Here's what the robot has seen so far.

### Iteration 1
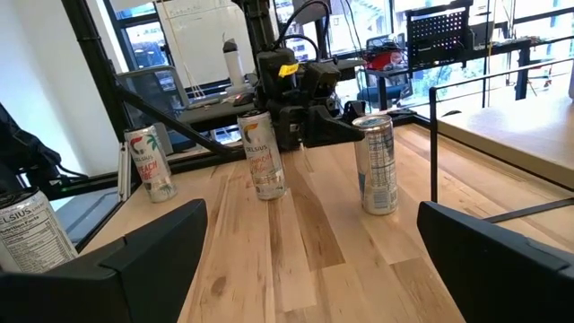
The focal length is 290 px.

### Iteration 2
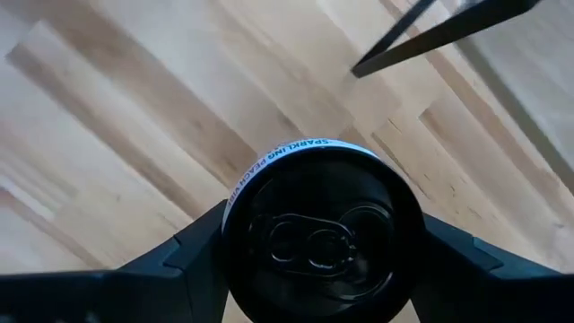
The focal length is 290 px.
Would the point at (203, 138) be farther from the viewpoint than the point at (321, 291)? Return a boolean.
True
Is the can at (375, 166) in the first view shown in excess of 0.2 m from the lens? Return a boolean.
True
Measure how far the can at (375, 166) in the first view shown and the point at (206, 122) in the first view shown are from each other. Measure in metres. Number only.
0.886
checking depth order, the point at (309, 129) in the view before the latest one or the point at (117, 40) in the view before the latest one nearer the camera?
point at (309, 129) in the view before the latest one
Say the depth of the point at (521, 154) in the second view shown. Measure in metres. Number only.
0.302
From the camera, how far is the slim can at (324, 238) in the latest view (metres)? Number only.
0.080
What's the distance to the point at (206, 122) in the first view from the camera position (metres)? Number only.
1.143
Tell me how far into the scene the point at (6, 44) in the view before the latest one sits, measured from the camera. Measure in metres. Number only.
2.539
